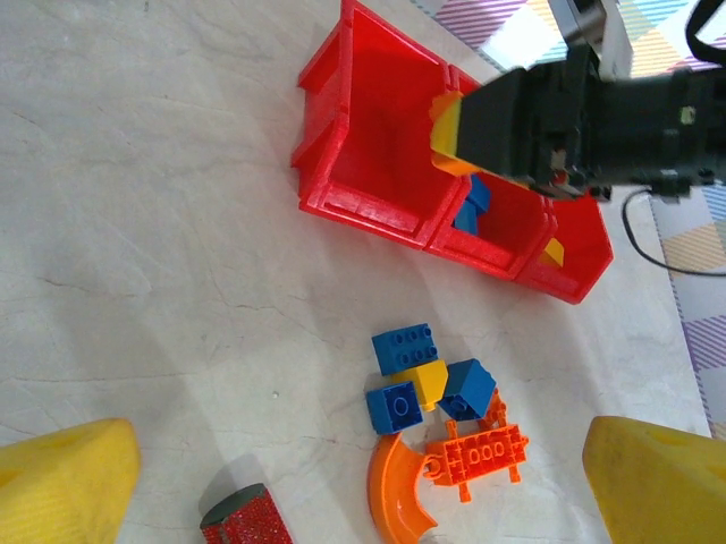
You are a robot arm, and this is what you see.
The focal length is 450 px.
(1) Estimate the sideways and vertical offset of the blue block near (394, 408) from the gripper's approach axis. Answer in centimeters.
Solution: Aligning the claw with the blue block near (394, 408) in the gripper's frame takes 3 cm right and 16 cm down.
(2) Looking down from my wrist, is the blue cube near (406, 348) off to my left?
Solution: No.
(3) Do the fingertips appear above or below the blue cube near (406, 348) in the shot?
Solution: The fingertips appear below the blue cube near (406, 348) in the shot.
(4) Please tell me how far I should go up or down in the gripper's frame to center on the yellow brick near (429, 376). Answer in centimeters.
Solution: Go 15 cm down.
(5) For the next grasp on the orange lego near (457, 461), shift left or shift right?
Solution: Right.
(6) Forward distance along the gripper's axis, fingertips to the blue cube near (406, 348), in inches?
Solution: 9 in more.
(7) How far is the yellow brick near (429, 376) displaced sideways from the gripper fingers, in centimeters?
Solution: Around 6 cm right.
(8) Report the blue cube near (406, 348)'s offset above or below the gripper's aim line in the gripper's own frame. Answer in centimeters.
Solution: For the arm to point straight at the blue cube near (406, 348), its up/down shift in the end effector's frame is 14 cm down.
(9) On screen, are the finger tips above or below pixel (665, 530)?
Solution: In the picture, the finger tips are above pixel (665, 530).
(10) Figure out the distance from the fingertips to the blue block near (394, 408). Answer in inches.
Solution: 9 in in a straight line.
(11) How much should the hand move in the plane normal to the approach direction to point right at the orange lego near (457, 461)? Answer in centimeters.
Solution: It's 8 cm right and 21 cm down in the gripper's frame.
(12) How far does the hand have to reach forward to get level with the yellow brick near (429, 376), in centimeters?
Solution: It's 20 cm.
